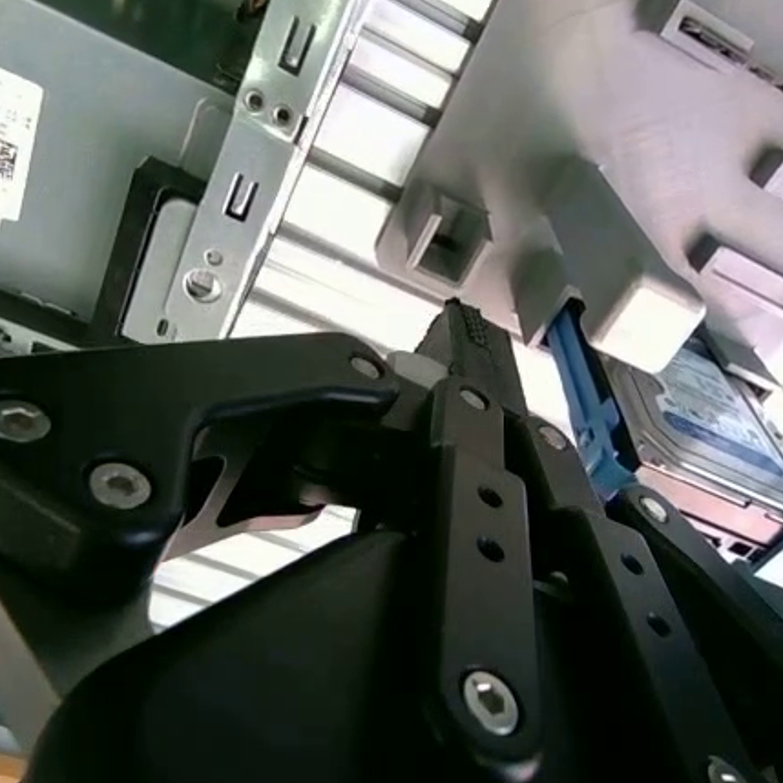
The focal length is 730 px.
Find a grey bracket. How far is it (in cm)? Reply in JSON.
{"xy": [316, 10], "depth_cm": 15.2}
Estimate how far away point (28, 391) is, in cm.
8.1
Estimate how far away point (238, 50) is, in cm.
20.6
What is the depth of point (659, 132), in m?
0.32
